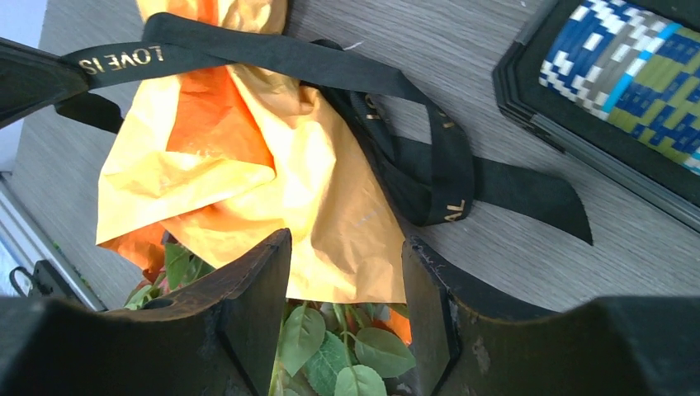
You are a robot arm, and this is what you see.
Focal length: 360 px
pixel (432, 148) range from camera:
8.6 in
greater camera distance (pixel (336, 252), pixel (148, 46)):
pixel (148, 46)
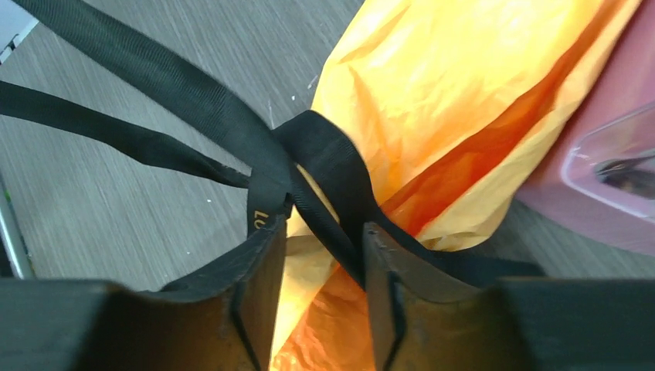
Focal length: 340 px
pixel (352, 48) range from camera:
5.8 in
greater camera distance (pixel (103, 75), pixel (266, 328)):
pixel (103, 75)
